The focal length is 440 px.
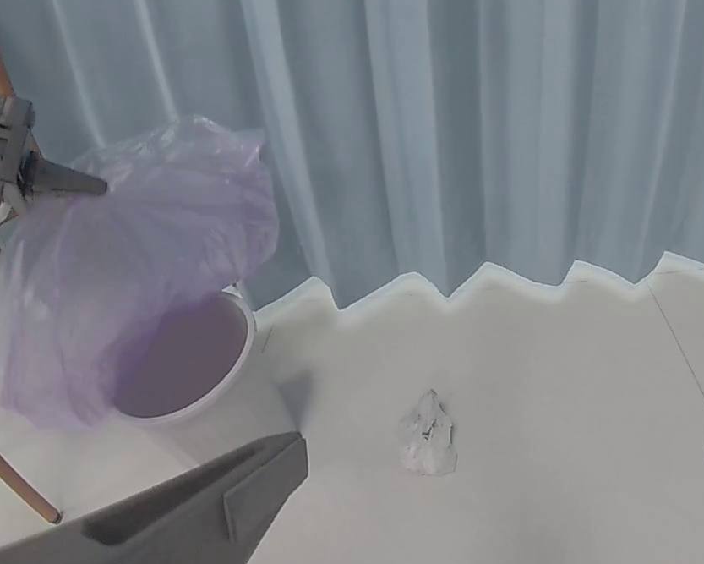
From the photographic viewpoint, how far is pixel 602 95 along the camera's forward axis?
1.772 feet

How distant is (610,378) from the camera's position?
595mm

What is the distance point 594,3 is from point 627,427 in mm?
614

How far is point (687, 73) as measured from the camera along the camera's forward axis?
1.516ft

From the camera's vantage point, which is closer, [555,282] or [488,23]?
[488,23]

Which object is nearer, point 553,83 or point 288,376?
point 553,83

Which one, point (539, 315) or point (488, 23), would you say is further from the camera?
point (539, 315)

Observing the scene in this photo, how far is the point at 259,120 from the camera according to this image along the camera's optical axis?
2.439ft

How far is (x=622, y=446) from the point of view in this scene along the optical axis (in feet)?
1.69

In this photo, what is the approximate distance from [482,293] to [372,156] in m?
0.33

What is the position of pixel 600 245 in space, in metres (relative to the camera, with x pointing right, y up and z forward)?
(0.452, 0.061, 0.715)

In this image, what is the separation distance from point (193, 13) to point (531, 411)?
782 mm

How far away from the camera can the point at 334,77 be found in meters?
0.64

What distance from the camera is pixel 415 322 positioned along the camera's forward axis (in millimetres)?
820

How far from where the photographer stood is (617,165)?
1.978 ft

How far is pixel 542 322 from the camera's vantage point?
72.2cm

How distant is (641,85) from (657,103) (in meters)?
0.04

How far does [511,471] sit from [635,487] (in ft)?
0.56

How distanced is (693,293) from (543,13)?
1.896 ft

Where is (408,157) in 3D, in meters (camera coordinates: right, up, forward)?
(0.089, 0.208, 0.720)

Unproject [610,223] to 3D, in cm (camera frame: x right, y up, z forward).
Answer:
(45.1, 9.8, 67.5)
